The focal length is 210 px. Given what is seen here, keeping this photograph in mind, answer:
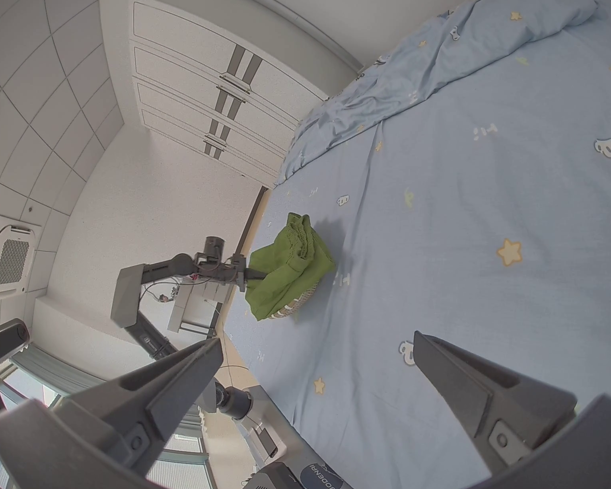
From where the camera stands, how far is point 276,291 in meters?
0.485

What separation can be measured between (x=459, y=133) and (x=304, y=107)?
1.208m

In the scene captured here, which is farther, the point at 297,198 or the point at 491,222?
the point at 297,198

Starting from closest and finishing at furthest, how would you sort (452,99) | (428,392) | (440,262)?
1. (428,392)
2. (440,262)
3. (452,99)

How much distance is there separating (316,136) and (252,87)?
0.761 metres

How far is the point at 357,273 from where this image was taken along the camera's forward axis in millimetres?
434

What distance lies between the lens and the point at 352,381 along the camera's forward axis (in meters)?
0.333

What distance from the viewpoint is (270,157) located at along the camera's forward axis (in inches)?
76.12

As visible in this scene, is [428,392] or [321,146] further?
[321,146]

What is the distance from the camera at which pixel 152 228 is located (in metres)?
2.900

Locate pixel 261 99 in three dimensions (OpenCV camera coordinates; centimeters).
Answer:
(-32.1, -102.4, 125.5)

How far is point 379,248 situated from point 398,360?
0.217m

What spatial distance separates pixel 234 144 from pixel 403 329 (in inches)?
82.76

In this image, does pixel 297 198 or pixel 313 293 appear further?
pixel 297 198

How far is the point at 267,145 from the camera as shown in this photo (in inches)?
68.97

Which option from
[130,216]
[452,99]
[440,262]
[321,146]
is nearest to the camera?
[440,262]

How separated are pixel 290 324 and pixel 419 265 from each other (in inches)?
15.61

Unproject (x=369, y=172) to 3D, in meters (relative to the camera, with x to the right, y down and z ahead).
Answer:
(0.177, -0.201, 0.539)

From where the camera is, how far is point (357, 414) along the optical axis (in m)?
0.291

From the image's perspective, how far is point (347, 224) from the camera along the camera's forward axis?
52.9 cm

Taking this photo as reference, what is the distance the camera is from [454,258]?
27.2cm

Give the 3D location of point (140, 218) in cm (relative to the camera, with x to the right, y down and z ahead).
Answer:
(-268.6, -40.4, 280.1)

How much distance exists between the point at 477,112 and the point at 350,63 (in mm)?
1438
